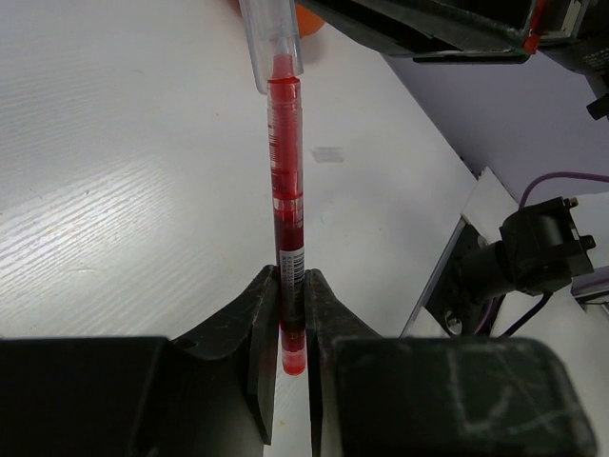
For this image, is the camera closer to pixel (186, 64) or not, when compared with pixel (531, 201)? Yes
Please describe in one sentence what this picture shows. A black gripper holds a slender, translucent red pen-like object upright over a pale surface, with dark mechanical parts visible at the upper right and right.
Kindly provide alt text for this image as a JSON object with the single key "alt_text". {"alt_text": "Black gripper fingers holding a slender red object with a small printed label above a pale surface"}
Find the difference in distance from the camera, pixel (466, 242) versus pixel (498, 260). I need it in centimeters. Just the number. 9.9
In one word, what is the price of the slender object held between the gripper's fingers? Indeterminable
Compared with pixel (79, 248), is the thin red pen located at (285, 171) farther from the camera? No
